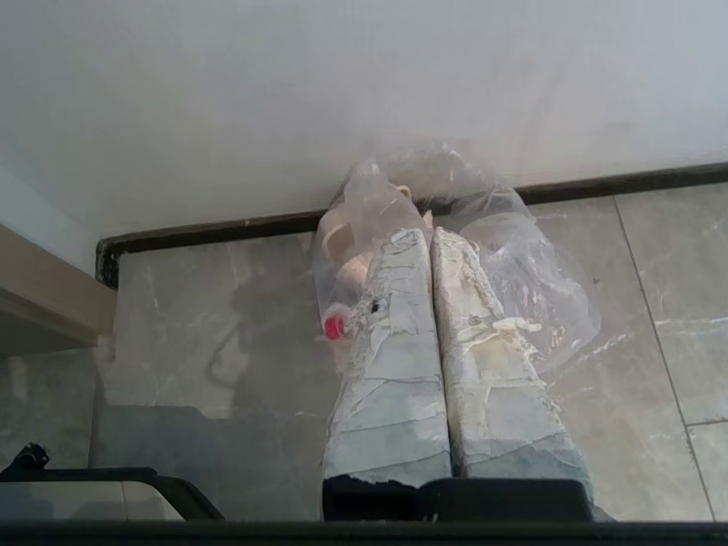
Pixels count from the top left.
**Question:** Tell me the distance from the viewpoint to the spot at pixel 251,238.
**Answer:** ~31.1 in

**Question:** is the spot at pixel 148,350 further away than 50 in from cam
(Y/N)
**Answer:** N

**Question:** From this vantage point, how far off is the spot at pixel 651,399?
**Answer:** ~25.9 in

